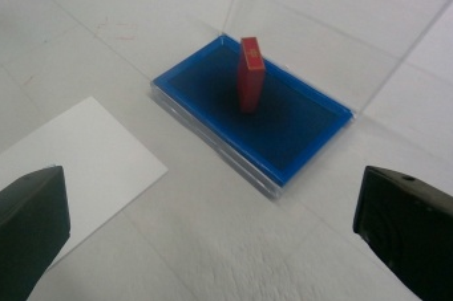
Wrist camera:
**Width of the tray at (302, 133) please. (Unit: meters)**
0.086 m

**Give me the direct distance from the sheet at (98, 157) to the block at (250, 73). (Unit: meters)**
0.126 m

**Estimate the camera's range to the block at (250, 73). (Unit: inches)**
7.2 in

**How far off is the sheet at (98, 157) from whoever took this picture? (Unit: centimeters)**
22.2 cm

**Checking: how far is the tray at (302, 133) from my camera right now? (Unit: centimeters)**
20.3 cm

